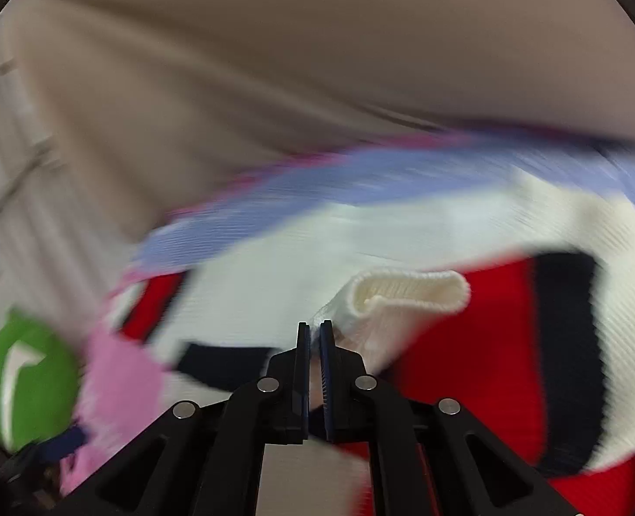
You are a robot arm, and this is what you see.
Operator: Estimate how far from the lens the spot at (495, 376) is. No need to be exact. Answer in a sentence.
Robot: Measured from the camera, the spot at (495, 376) is 13 centimeters away.
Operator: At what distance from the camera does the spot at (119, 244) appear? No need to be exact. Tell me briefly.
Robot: The spot at (119, 244) is at a depth of 61 centimeters.
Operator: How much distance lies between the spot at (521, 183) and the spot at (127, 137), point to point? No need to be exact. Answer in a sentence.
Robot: Measured point to point, the spot at (521, 183) and the spot at (127, 137) are 70 centimeters apart.
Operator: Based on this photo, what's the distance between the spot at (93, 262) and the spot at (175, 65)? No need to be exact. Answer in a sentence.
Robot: Going straight from the spot at (93, 262) to the spot at (175, 65) covers 57 centimeters.
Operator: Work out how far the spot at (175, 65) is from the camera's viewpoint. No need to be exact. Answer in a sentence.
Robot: The camera is separated from the spot at (175, 65) by 29 centimeters.
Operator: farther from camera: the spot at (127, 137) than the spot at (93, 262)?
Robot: No
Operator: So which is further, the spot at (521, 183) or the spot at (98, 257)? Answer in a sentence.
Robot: Of the spot at (521, 183) and the spot at (98, 257), the one farther from the camera is the spot at (98, 257).
